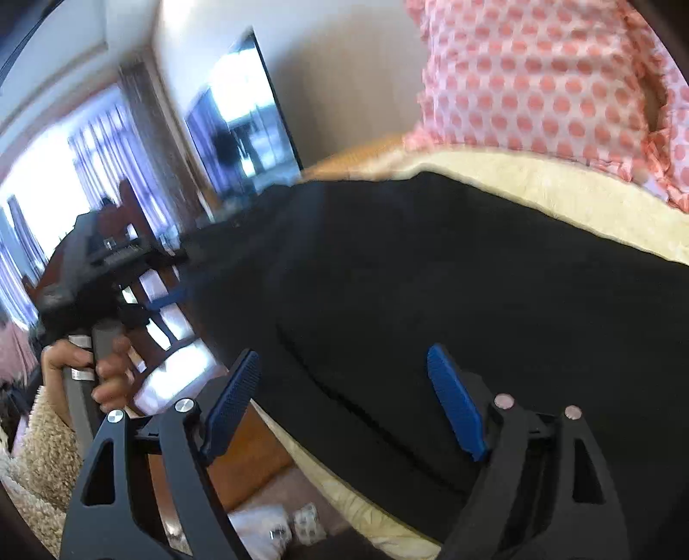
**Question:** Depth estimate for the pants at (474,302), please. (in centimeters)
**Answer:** 12.9 cm

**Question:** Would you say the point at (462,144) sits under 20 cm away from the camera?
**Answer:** Nope

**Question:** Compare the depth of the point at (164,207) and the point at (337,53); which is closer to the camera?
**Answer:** The point at (337,53)

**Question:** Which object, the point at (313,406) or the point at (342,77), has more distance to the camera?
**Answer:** The point at (342,77)

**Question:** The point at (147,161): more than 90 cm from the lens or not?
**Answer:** Yep

